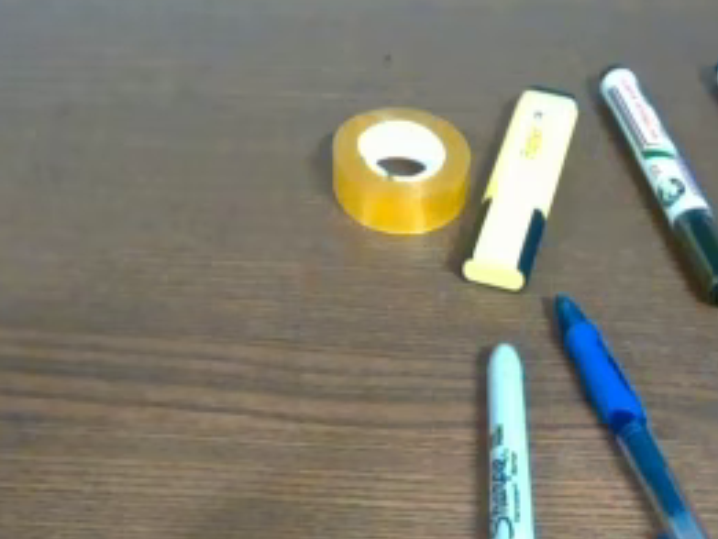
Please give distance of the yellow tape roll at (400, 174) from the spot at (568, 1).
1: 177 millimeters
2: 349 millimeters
1: 177 millimeters
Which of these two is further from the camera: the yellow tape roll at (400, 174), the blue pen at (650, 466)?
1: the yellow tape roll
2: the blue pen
1: the yellow tape roll
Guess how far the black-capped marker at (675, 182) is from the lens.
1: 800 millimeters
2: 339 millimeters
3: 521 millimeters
2: 339 millimeters
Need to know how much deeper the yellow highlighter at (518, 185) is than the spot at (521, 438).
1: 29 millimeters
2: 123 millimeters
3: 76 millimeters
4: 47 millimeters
3: 76 millimeters
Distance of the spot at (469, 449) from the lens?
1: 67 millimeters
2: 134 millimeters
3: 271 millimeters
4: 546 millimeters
3: 271 millimeters
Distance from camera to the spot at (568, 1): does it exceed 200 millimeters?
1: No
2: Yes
2: Yes
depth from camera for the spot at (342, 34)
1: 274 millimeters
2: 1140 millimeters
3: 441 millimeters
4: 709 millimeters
3: 441 millimeters
